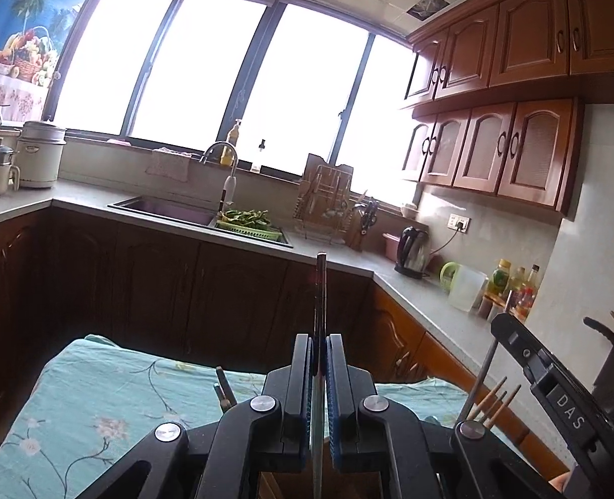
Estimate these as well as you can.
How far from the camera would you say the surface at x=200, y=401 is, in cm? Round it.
38 centimetres.

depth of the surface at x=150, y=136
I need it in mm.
1639 millimetres.

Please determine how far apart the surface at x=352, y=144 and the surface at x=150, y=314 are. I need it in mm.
1524 millimetres.

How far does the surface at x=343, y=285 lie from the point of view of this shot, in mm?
1262 millimetres.

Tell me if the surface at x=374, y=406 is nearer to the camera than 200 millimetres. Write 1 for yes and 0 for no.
1

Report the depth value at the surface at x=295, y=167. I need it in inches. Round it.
73 inches.

